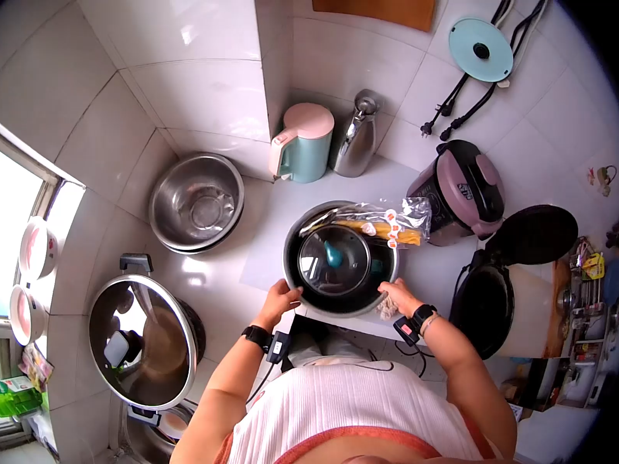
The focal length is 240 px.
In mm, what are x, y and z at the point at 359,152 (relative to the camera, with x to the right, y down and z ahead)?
(150, -232, 663)

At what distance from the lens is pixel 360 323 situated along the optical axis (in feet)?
2.253

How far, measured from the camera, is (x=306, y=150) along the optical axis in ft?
1.961

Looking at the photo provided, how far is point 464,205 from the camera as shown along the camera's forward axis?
0.480m

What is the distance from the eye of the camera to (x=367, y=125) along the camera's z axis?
0.573 meters

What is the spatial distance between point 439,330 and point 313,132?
21.07 inches

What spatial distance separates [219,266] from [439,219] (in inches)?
26.38

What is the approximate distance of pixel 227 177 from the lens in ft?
2.413

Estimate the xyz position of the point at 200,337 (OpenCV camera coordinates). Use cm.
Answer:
(-30.1, 30.0, 57.5)

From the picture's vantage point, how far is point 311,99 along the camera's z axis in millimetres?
576

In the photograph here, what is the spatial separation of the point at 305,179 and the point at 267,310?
43.4cm

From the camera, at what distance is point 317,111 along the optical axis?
22.34 inches

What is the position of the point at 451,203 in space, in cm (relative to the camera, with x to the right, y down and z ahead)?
(34.7, -7.1, 49.8)

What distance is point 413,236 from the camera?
53.9 centimetres

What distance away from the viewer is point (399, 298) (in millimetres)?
523
